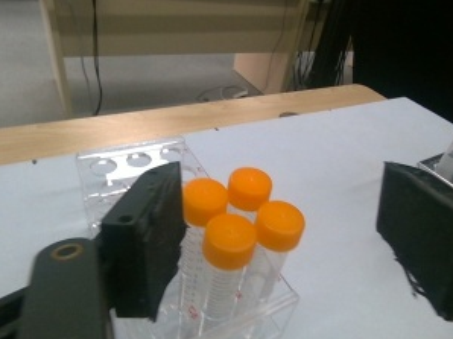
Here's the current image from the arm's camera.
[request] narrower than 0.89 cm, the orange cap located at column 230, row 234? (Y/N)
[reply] N
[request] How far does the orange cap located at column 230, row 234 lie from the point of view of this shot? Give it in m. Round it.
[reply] approx. 0.13 m
